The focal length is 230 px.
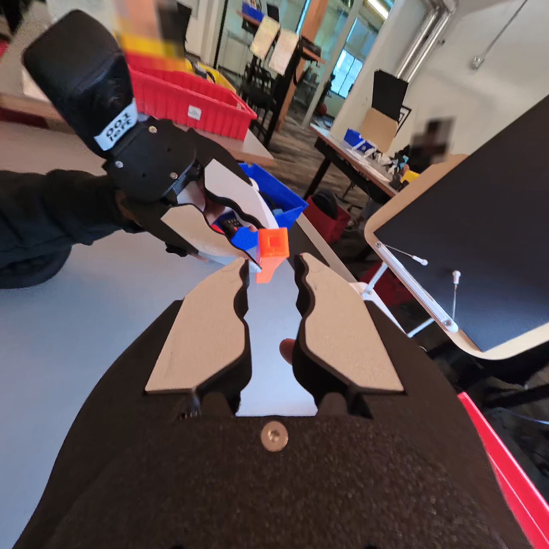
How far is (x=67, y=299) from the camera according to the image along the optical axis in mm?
327

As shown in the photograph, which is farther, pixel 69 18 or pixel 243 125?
pixel 243 125

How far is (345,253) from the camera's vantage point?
7.521 feet

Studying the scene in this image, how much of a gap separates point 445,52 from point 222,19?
3.534 m

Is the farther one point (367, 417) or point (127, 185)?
point (127, 185)

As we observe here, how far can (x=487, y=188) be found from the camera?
0.404 m

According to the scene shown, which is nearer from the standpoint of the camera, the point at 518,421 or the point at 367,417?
the point at 367,417

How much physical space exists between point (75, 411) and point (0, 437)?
0.182 ft

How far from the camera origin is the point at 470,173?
42.5 cm

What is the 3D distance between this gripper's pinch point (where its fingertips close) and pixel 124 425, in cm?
10.6

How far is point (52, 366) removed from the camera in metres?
0.273

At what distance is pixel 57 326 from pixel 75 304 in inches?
1.39

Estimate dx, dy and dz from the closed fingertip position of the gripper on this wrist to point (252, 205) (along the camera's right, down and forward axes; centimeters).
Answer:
(-1.9, -5.1, 5.7)

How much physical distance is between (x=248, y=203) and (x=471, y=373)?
2.168 meters

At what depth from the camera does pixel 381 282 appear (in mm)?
1799

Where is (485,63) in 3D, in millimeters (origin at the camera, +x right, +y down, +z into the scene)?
(3067, -3067, 3354)

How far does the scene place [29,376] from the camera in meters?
0.259

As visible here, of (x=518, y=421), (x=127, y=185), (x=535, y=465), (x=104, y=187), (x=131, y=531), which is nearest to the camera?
(x=131, y=531)

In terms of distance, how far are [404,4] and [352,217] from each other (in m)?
3.610

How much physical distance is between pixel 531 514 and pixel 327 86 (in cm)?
642.6

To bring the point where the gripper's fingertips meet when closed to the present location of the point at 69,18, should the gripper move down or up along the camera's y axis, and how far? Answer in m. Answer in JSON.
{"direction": "up", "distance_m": 0.110}

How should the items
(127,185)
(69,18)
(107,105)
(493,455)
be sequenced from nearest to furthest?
(69,18)
(107,105)
(127,185)
(493,455)

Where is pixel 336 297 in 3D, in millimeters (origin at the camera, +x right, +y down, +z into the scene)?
(26, 9, 95)

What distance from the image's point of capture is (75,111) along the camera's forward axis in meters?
0.122

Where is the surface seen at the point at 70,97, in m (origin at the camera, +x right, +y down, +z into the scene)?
(-0.100, -0.087, 0.113)

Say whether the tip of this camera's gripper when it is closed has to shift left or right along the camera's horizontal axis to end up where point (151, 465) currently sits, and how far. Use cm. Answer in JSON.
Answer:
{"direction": "left", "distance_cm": 2.4}

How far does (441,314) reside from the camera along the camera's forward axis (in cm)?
39.0
